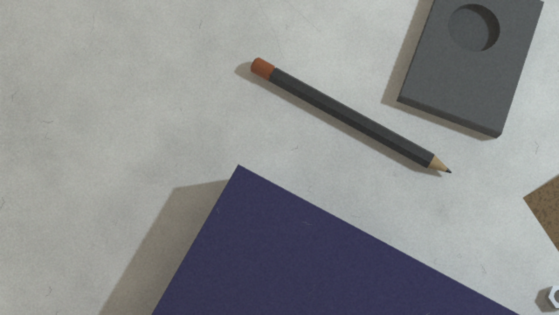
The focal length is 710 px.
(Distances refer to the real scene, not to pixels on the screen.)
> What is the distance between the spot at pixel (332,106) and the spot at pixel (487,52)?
8.0 cm
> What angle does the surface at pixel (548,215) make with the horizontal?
8°
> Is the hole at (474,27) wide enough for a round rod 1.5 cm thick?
Yes
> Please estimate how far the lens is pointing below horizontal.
75°
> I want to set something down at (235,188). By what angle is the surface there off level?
0°
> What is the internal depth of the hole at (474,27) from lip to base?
0.5 cm
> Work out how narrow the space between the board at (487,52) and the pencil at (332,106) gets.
1.6 cm
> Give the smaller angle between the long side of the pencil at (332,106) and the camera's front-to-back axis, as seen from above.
64°
